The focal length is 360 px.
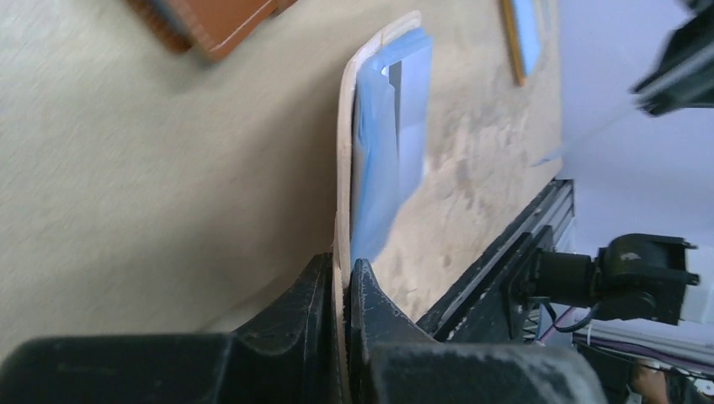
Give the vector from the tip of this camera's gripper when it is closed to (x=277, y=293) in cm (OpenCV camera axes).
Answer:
(-3.0, 1.5, 1.3)

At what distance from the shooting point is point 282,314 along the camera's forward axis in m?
0.085

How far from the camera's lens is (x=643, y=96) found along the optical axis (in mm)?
158

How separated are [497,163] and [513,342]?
211mm

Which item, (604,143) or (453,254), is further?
(604,143)

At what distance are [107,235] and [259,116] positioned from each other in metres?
0.072

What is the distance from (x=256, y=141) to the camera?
0.151 metres

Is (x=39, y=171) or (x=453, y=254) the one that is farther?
(x=453, y=254)

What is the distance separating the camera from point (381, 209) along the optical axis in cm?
17.6

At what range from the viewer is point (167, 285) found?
0.125 m

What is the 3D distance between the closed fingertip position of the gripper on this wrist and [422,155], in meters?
0.108

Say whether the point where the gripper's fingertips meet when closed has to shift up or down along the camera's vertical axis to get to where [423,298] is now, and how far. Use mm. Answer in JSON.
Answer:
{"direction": "down", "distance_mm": 44}

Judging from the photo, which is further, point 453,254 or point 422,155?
point 453,254

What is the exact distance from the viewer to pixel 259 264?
15.4cm

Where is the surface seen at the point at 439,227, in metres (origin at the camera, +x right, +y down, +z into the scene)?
(0.060, 0.017, 0.281)

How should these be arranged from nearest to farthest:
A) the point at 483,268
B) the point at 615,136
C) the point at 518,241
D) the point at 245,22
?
the point at 245,22
the point at 483,268
the point at 518,241
the point at 615,136

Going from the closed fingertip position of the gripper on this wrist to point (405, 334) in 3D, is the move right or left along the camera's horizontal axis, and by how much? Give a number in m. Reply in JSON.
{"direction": "right", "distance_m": 0.017}

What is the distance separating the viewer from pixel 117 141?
112mm

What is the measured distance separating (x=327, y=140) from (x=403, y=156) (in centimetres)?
4.5

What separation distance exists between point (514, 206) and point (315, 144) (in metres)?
0.321

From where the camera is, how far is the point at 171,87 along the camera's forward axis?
124 mm

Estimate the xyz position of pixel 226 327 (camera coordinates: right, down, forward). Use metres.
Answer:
(-0.054, 0.049, 0.143)

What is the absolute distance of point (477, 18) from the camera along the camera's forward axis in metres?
0.323

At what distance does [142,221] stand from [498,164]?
337 millimetres

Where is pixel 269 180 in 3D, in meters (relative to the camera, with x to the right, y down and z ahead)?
(-0.040, -0.011, 0.156)

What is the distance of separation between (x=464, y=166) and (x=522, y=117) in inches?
7.00

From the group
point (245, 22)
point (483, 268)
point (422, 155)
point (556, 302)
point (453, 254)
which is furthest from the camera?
point (556, 302)
